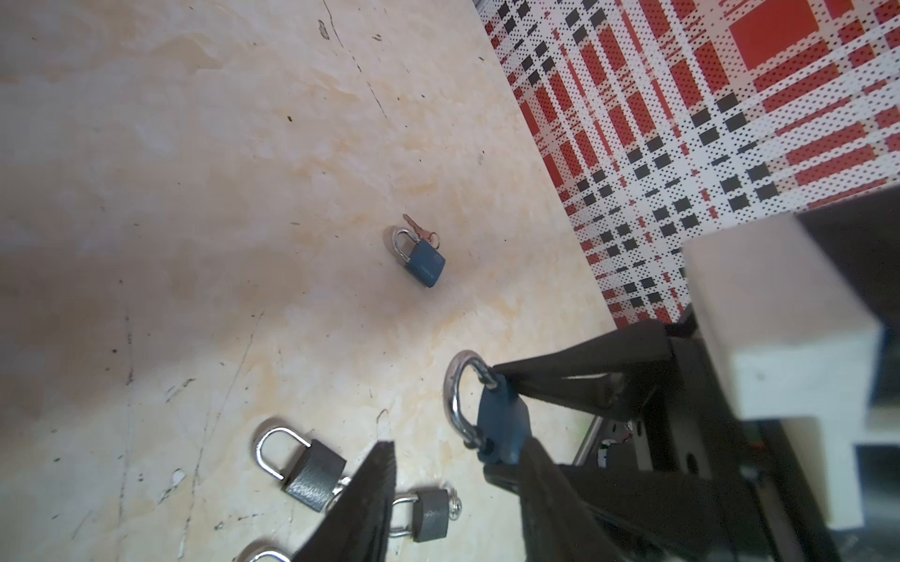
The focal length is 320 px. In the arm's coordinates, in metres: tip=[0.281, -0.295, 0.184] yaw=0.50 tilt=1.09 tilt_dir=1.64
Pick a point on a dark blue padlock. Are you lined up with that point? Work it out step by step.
Dark blue padlock: at (498, 436)
Going straight down, the gripper lands at: (291, 456)
Offset right in the image ≈ 0.043 m
Offset up in the image ≈ 0.007 m
Image right, in the arm's axes = (cos(yaw), sin(yaw)) = (cos(0.50), sin(0.50)) = (0.878, 0.479)
Image up, in the arm's axes = (-sin(yaw), cos(yaw)) = (-0.479, 0.878)
Move = offset right × image right + offset up × image up = 0.043 × (0.878, 0.479) + 0.007 × (-0.479, 0.878) = (0.034, 0.027) m
Target = tip + move = (0.281, -0.295) + (0.034, 0.027) = (0.315, -0.268) m
Distance to move = √(0.034² + 0.027²) = 0.043 m
Lined up (within 0.02 m)? 0.043 ≥ 0.02, so no
